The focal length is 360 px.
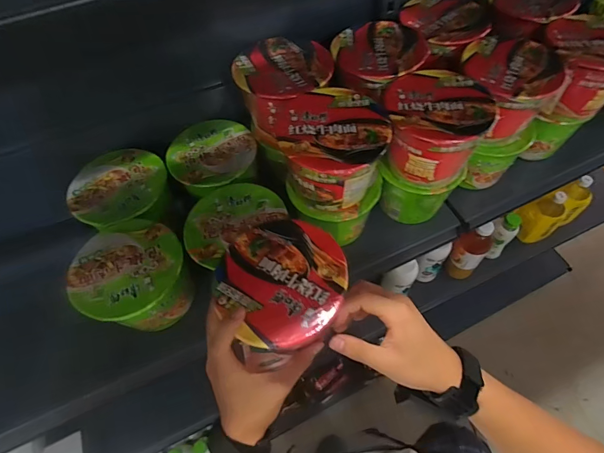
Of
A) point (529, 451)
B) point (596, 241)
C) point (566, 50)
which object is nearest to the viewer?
point (529, 451)

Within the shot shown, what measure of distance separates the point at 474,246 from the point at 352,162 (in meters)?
0.629

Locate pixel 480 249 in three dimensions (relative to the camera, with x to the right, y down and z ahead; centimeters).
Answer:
(45.1, 5.8, 88.3)

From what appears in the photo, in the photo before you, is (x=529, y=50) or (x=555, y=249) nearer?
(x=529, y=50)

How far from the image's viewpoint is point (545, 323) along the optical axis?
1.443m

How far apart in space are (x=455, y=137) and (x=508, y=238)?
27.01 inches

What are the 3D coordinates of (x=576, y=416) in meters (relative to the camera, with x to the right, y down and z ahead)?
(1.050, 0.724, 1.324)

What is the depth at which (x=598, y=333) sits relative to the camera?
4.487 ft

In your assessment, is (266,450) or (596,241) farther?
(596,241)

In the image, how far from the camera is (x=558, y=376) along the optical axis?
1.385 metres

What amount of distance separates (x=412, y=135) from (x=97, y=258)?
1.352 ft

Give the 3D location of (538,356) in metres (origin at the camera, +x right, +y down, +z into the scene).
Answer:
(0.970, 0.530, 1.424)

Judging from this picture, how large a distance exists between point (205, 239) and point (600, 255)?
1.646 m

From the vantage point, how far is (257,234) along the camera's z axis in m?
0.392

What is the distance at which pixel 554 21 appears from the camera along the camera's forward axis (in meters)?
0.503

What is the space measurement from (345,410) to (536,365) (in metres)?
0.807

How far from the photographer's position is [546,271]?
1472 millimetres

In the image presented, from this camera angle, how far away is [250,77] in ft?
1.550

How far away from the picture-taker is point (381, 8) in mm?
529

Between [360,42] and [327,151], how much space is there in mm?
211

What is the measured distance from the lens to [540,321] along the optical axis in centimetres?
145.0

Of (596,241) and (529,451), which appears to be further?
(596,241)

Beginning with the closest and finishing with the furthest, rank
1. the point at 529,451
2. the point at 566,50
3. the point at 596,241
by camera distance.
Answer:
1. the point at 529,451
2. the point at 566,50
3. the point at 596,241
